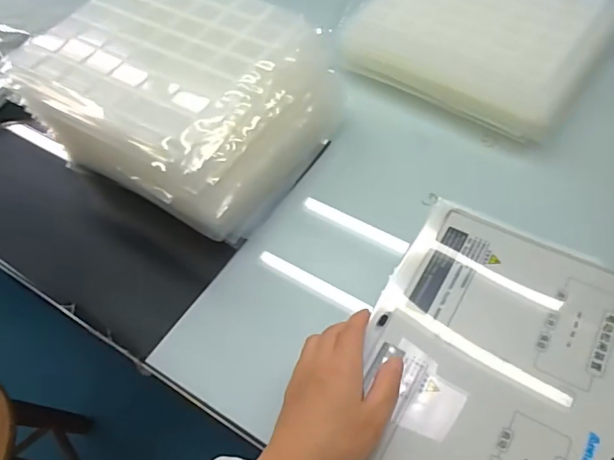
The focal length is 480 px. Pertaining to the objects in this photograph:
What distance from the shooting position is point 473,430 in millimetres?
347

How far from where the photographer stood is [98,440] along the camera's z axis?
3.915 feet

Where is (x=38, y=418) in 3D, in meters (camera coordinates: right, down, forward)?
(-0.608, 0.430, 1.077)

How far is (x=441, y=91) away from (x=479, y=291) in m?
0.294

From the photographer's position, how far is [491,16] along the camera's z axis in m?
0.649

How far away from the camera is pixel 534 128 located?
1.840 ft

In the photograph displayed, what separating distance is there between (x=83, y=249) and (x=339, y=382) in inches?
16.89

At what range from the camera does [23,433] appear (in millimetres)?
1040

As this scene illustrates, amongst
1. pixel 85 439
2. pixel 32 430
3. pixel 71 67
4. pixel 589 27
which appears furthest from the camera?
pixel 85 439

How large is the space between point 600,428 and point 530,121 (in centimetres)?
35.5

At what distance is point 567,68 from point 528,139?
104mm

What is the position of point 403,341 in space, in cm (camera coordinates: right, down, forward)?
(8.1, 9.4, 39.5)

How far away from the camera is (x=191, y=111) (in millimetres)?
493

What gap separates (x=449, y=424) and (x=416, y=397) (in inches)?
1.23

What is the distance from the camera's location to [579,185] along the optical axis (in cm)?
53.6

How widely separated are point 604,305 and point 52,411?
1.168 meters

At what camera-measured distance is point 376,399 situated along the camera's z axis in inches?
13.48

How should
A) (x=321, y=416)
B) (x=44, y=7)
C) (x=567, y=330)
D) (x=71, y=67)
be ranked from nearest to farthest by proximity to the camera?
(x=321, y=416), (x=567, y=330), (x=71, y=67), (x=44, y=7)

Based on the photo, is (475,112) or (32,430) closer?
(475,112)

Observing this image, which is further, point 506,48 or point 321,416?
point 506,48

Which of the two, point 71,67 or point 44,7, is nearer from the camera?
point 71,67

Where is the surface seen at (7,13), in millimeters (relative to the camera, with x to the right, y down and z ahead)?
(-494, -355, 836)

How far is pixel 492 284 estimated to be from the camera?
419mm
